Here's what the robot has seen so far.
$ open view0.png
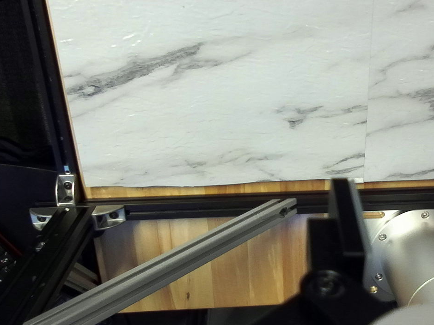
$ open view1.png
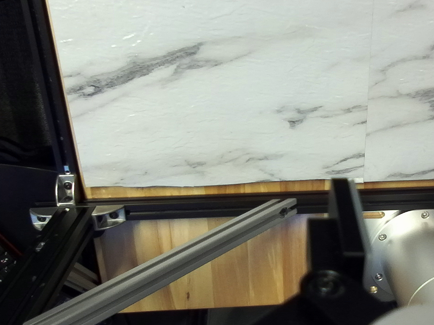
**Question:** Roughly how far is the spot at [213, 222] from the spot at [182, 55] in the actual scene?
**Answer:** 187 mm

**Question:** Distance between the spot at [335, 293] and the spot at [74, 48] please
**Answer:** 455 mm

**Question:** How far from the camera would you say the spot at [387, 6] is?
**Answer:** 464 mm

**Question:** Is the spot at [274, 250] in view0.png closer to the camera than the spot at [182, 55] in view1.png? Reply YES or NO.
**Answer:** NO

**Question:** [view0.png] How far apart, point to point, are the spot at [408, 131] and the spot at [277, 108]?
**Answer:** 146 mm

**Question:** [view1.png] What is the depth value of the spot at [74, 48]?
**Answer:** 500 mm

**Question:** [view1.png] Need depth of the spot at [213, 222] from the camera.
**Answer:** 560 mm

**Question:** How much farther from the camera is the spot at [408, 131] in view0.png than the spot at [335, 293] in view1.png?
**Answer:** 413 mm

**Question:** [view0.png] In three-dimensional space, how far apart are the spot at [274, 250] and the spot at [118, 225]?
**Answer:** 181 mm

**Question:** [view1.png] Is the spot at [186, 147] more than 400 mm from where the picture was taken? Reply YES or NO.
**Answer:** YES

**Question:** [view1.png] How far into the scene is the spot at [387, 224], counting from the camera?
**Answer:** 542 mm

